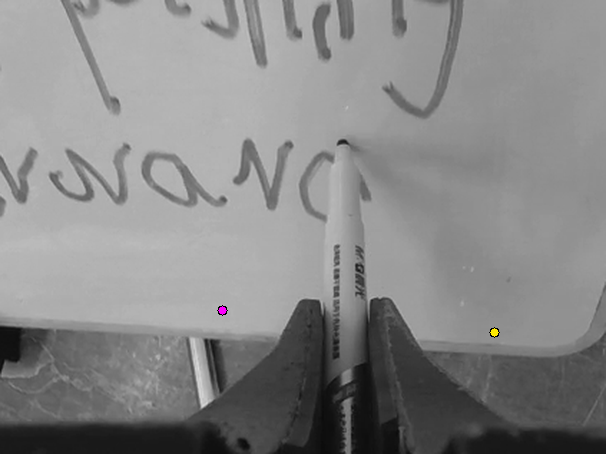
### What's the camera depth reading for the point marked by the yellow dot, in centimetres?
23.1 cm

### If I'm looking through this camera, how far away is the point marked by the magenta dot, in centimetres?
25.0 cm

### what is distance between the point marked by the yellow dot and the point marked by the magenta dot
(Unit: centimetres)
10.7 cm

